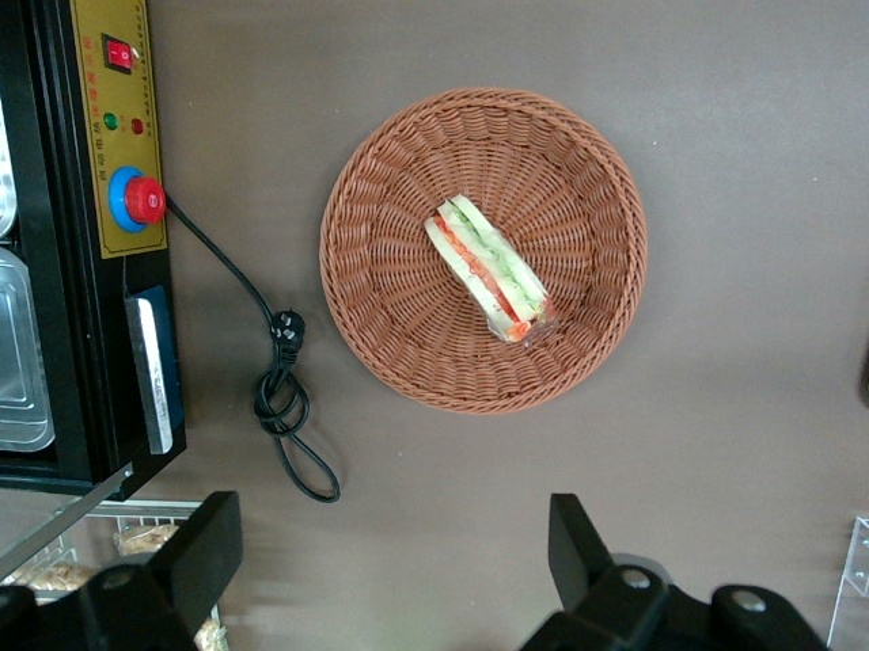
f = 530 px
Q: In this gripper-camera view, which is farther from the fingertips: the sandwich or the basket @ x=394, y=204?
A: basket
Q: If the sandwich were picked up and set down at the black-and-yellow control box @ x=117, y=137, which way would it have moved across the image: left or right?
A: left
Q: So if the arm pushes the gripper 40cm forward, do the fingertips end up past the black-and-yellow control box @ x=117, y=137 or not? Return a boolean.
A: true
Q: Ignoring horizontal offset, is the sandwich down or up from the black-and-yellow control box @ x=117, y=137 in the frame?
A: down
